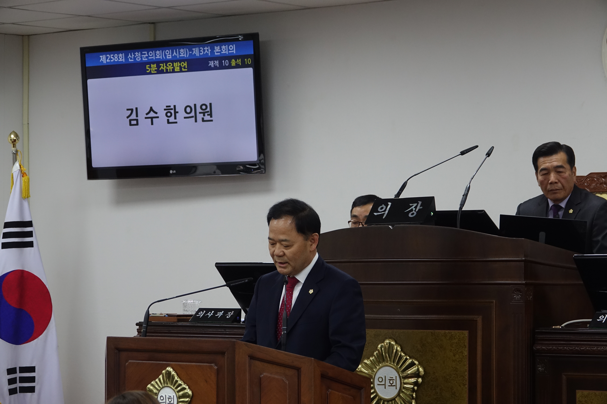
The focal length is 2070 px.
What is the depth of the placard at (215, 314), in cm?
818.1
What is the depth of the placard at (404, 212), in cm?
761.8
